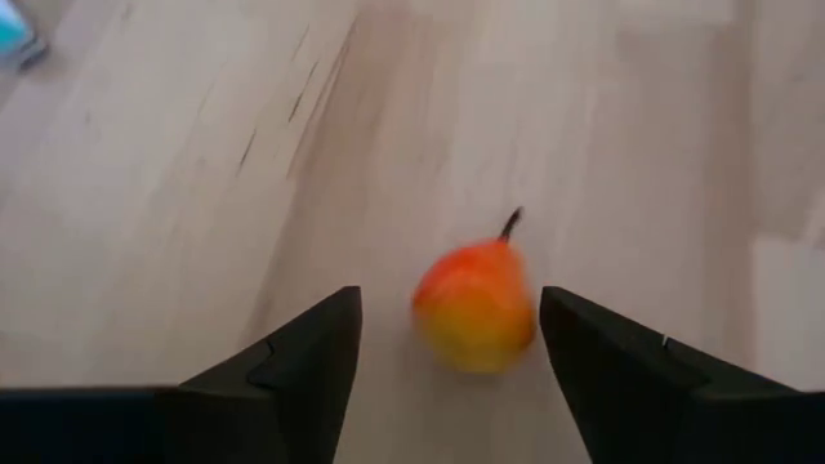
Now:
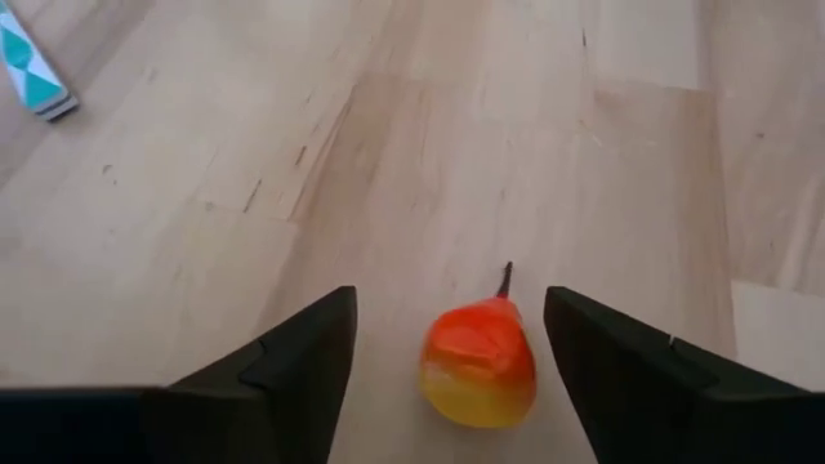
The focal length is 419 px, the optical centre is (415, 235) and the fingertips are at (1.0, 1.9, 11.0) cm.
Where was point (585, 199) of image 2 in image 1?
[601, 148]
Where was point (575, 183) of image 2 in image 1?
[590, 131]
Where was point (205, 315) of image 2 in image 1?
[206, 278]
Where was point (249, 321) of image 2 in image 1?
[252, 283]
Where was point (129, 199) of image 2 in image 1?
[116, 152]
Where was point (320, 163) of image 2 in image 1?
[318, 113]
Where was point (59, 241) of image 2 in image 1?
[47, 198]
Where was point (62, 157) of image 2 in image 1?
[38, 105]
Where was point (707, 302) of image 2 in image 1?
[726, 258]
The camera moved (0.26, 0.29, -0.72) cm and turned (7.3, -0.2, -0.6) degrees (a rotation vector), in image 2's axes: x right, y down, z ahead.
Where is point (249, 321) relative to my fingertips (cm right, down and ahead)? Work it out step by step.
In image 1: (252, 283)
Lens distortion: small
Corrected for the turn = (252, 283) rotated by (-7.3, 0.2, 0.6) degrees = (249, 336)
Parallax in y = 336 - 321 = 15 px
Pixels from centre = 336 - 235 = 101 px
Depth = (focal length * move down - pixels from centre * move ahead) / parallax = (419 * 0.29 - 101 * (-0.72)) / 15 = (121.51 - (-72.72)) / 15 = 194.23 / 15 = 12.9 cm
Right of the camera = (x - centre x) * depth / focal length = (249 - 415) * 12.9 / 419 = -5.1 cm
Down from the camera = (y - centre y) * depth / focal length = (321 - 235) * 12.9 / 419 = 2.6 cm
Offset = (right, down, depth) - fingertips = (-5.1, 2.6, 12.9) - (1.0, 1.9, 11.0) = (-6.1, 0.7, 1.9) cm
Is that point where the fingertips would close? no
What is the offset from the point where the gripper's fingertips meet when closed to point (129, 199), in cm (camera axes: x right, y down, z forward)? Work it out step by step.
In image 1: (116, 152)
Lens distortion: small
Corrected for the turn = (116, 152) rotated by (-7.3, 0.2, 0.6) degrees = (124, 203)
Parallax in x = 124 - 129 = -5 px, too small to triangulate
Estimated depth ≈ 14.9 cm
Right of the camera = (x - centre x) * depth / focal length = (129 - 415) * 14.9 / 419 = -10.2 cm
Down from the camera = (y - centre y) * depth / focal length = (199 - 235) * 14.9 / 419 = -1.3 cm
Offset = (right, down, depth) - fingertips = (-10.2, -1.3, 14.9) - (1.0, 1.9, 11.0) = (-11.2, -3.2, 3.9) cm
Is that point where the fingertips would close? no
